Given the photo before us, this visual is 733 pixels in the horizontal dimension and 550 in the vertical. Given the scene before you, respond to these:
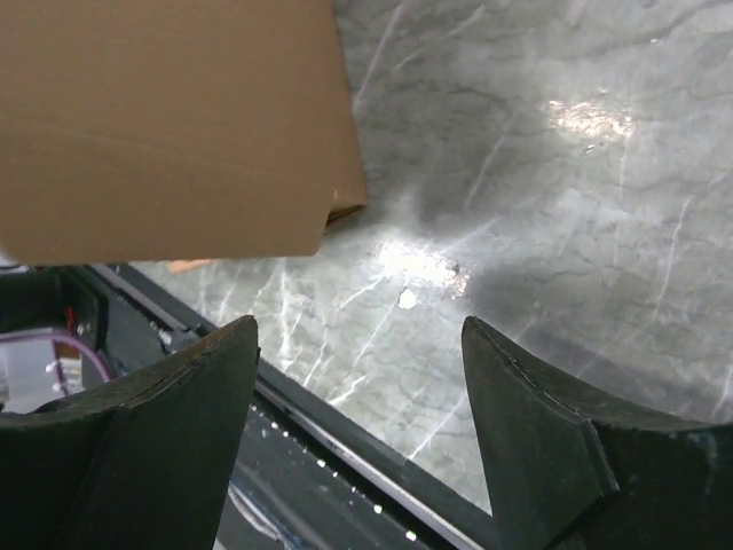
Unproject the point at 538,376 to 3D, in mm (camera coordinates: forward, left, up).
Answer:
(94, -34, -22)

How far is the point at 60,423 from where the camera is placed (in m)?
0.060

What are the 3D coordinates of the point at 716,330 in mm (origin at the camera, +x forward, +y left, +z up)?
(132, -102, -17)

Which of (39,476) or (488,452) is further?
(488,452)

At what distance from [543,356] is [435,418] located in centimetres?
5.9

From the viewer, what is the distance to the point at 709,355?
134 mm

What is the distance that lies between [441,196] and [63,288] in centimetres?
44.4

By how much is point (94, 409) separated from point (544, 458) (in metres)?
0.075

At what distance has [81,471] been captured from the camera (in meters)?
0.060

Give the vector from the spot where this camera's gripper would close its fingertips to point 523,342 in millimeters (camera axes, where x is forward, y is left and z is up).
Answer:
(21, -62, -8)

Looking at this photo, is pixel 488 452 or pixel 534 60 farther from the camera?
pixel 534 60

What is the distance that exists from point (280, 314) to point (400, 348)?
87mm

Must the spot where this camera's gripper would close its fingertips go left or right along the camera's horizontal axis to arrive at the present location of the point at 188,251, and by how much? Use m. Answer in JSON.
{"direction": "left", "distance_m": 0.051}

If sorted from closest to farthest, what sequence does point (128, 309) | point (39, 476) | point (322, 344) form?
point (39, 476) → point (322, 344) → point (128, 309)

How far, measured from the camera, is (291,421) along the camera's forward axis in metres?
0.266

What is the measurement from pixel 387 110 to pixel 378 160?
22 mm

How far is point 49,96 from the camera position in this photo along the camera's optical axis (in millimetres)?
92

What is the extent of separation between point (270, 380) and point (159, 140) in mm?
190

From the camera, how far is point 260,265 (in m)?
0.270

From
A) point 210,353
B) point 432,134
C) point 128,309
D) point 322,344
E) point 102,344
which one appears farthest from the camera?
point 102,344

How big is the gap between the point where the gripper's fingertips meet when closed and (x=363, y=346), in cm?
7.5

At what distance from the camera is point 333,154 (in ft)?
0.612

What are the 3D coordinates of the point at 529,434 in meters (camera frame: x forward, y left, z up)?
(0.083, -0.029, -0.030)

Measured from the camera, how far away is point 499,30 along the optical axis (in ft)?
0.546

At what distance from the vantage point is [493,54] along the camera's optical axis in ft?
0.554

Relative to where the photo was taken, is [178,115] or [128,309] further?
[128,309]

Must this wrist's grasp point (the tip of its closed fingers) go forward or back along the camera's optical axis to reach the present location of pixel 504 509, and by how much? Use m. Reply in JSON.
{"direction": "back", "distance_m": 0.050}
